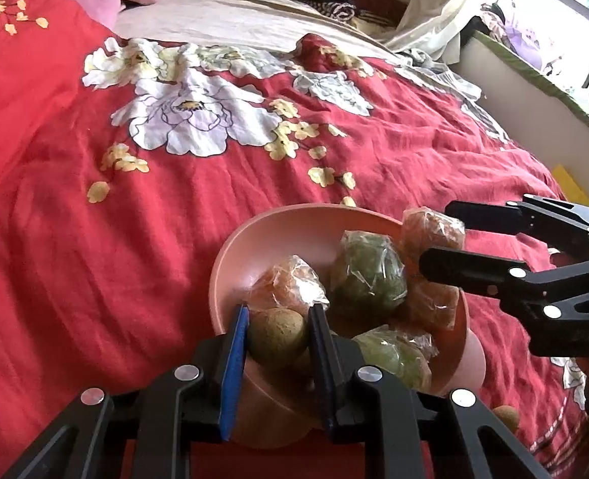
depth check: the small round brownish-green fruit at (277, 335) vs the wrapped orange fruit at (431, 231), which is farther The wrapped orange fruit
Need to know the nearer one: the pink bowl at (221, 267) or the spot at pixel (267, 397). The spot at pixel (267, 397)
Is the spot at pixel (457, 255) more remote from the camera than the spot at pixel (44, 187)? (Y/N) N
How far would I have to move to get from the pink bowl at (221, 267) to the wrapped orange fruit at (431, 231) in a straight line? 10.8 centimeters
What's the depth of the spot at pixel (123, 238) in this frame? 14.9 centimeters
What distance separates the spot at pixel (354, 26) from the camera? 131.6 centimeters
